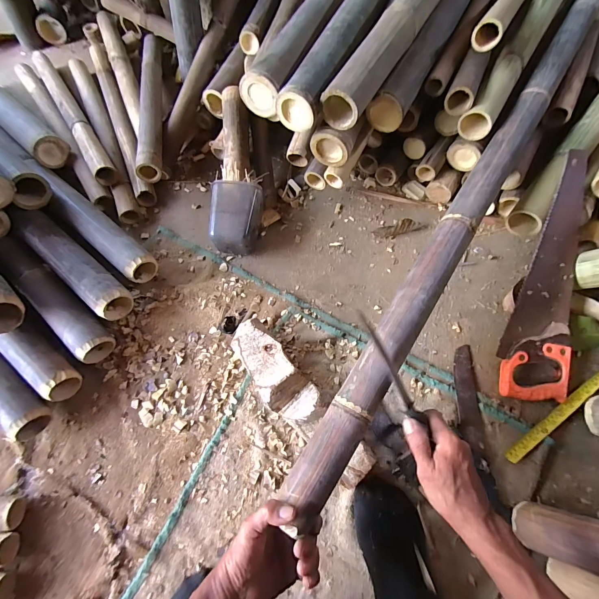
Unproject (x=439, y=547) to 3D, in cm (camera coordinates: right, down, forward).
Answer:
(21.9, 39.0, 50.0)

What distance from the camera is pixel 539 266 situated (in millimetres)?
611

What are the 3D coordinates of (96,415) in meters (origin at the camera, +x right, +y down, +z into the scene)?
(-0.377, 0.216, 0.592)

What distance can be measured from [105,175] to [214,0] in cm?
66.1

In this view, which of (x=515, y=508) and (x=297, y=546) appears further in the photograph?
(x=515, y=508)

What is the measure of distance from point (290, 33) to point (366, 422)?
745 mm

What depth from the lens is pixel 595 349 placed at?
627mm

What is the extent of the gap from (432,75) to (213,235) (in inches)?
21.24

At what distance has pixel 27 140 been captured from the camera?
73.7cm

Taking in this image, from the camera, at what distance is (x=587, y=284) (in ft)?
1.99

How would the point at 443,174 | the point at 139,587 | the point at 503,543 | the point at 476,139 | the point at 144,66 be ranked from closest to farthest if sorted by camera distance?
the point at 503,543
the point at 139,587
the point at 476,139
the point at 443,174
the point at 144,66

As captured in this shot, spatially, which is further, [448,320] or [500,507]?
[448,320]

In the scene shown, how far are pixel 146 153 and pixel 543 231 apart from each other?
82.9 cm

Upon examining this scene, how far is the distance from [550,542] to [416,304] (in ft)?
1.26

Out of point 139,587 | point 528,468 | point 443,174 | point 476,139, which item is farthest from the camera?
point 443,174

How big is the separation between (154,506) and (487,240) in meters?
0.85

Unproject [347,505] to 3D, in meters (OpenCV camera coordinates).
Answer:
(0.081, 0.345, 0.532)

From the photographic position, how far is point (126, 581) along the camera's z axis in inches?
19.39

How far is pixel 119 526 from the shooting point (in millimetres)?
520

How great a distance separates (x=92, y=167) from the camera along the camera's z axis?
72.5 centimetres

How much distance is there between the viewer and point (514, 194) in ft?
2.31

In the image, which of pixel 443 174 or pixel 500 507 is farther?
pixel 443 174

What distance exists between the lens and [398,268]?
2.339 feet
